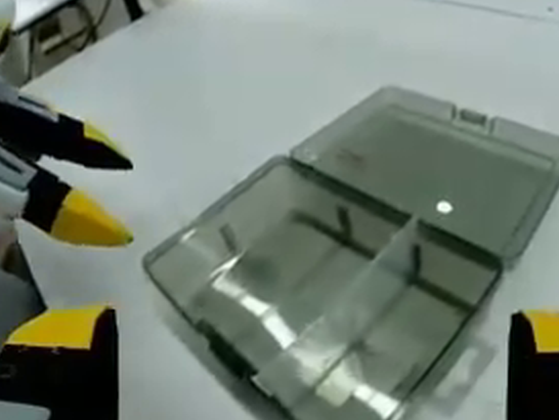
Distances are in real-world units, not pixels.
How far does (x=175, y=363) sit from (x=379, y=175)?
0.176 metres

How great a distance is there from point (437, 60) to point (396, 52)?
50 mm

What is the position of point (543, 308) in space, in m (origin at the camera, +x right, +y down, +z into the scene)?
(0.143, 0.062, 0.206)

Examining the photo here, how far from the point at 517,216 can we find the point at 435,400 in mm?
122

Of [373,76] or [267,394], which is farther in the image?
[373,76]

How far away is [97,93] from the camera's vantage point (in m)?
0.557

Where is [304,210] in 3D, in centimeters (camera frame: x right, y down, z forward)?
(1.7, 0.0, 30.4)

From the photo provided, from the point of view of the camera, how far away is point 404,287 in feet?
0.796

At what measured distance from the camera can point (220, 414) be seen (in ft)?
0.718

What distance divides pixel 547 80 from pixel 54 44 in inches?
142.94

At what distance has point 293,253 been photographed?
0.930 feet

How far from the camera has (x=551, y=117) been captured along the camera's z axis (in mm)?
299

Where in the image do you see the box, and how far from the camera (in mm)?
(345, 259), 270 mm

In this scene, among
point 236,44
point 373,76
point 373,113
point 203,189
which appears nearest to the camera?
point 373,113

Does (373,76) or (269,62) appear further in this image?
(269,62)

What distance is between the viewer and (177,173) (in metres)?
0.379

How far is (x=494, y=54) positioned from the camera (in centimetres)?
38.4

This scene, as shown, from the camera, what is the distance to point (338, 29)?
1.665ft
